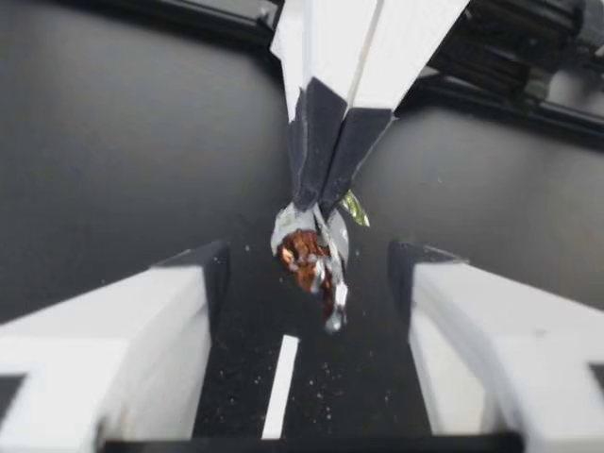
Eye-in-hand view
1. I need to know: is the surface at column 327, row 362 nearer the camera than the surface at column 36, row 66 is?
yes
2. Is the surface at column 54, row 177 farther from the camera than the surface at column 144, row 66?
no
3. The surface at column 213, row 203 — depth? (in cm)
About 42.6 cm.
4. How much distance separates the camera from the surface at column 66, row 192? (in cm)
About 40.4 cm.
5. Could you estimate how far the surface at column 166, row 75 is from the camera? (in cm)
It's roughly 52.5 cm from the lens.
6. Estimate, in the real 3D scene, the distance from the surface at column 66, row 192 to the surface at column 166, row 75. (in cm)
That's roughly 16.6 cm.
